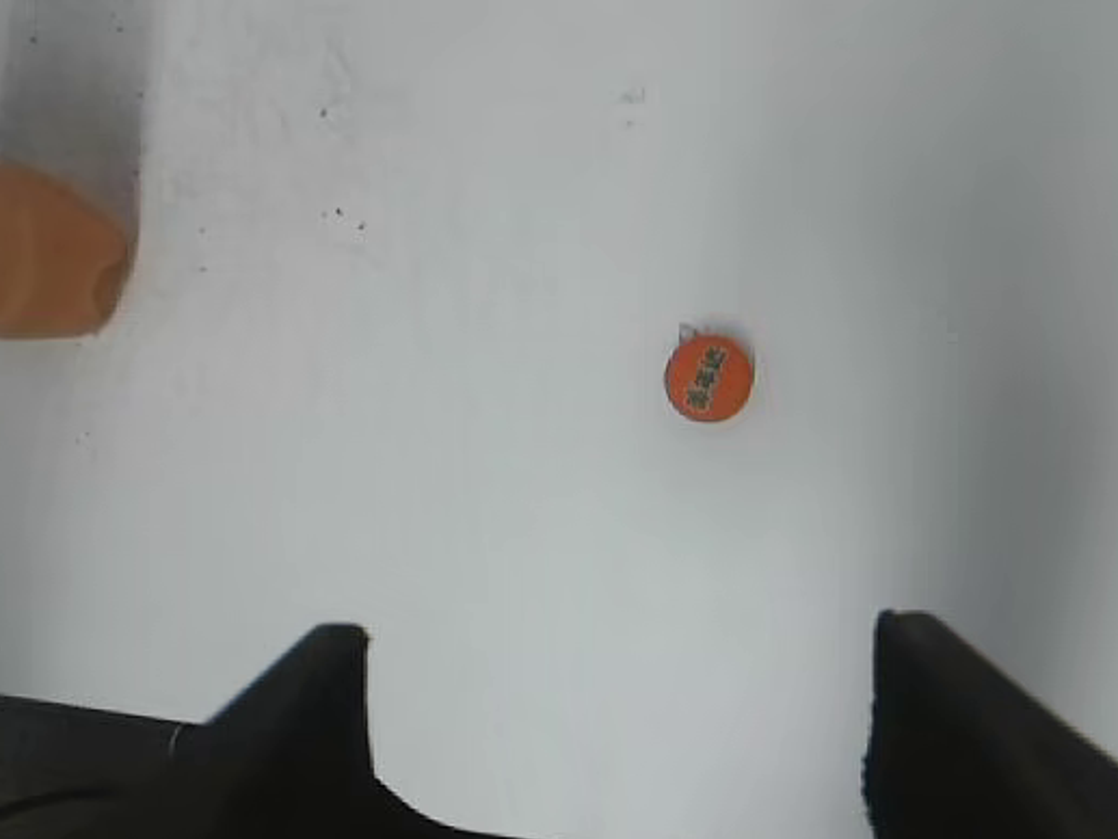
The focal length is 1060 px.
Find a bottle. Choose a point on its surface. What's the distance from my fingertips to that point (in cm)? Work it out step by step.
Where the fingertips would meet: pixel (622, 702), depth ≈ 12.1 cm
Bottle: pixel (33, 260), depth ≈ 34.7 cm
Forward = object depth - fingertip depth = 34.7 - 12.1 = 22.6 cm
Right of the fingertips ≈ -19.3 cm
Down from the fingertips ≈ -9.6 cm
Distance = sqrt(forward^2 + right^2 + down^2) = sqrt(22.6^2 + (-19.3)^2 + (-9.6)^2) = 31.2 cm
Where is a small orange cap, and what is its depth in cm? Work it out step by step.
Pixel: (710, 368)
Edge pixels: (667, 377), (753, 377)
Span in the image = 753 - 667 = 86 px
Real span ≈ 2.9 cm
Distance = focal length * real span / span in the image = 1060 * 2.9 / 86 = 35.7 cm
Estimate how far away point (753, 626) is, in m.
0.367
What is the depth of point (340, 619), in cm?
38.8
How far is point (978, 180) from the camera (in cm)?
34.9
